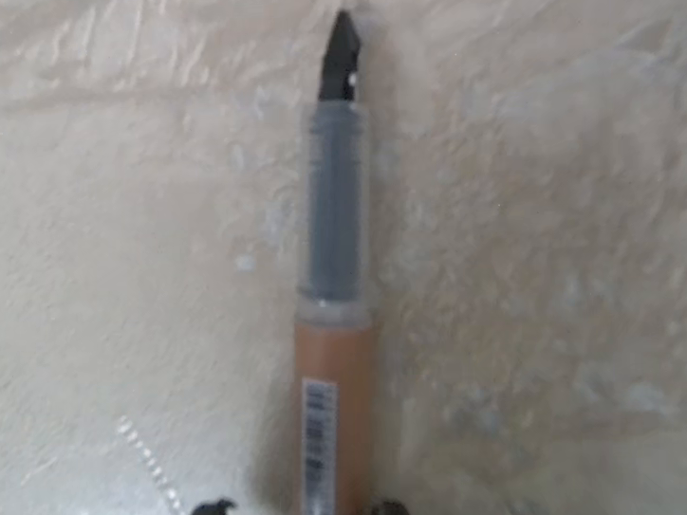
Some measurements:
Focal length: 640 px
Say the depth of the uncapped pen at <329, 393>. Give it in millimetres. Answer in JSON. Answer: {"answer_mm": 92}
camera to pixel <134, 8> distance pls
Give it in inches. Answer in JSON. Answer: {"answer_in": 4.1}
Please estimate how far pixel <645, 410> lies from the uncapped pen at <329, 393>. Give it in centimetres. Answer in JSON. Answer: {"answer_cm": 4.6}
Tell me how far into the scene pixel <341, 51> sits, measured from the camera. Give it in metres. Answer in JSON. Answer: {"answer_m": 0.095}
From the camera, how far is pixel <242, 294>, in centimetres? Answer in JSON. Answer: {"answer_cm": 10.7}
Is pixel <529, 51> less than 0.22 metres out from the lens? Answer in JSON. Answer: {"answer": true}
